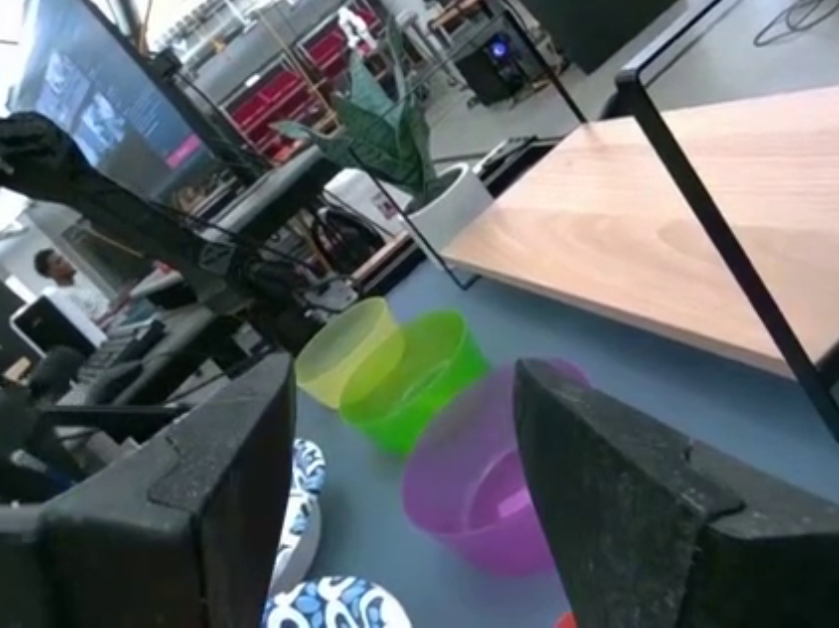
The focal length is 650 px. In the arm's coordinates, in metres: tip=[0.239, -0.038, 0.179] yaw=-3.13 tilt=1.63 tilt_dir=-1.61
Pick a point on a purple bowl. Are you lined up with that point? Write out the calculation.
Purple bowl: at (466, 495)
Where the gripper would land if lowered vertically: below the image
Gap right in the image ≈ -0.069 m
Gap up in the image ≈ 0.224 m
Image right, in the arm's axes = (cos(yaw), sin(yaw)) = (cos(-3.13), sin(-3.13)) = (-1.000, -0.012)
Image up, in the arm's axes = (-sin(yaw), cos(yaw)) = (0.012, -1.000)
Move = gap right × image right + gap up × image up = -0.069 × (-1.000, -0.012) + 0.224 × (0.012, -1.000) = (0.072, -0.223) m
New position = tip + move = (0.239, -0.038) + (0.072, -0.223) = (0.311, -0.261) m
Length of the move = √(0.072² + (-0.223)²) = 0.234 m
Lined up (within 0.02 m)? 0.234 ≥ 0.02, so no
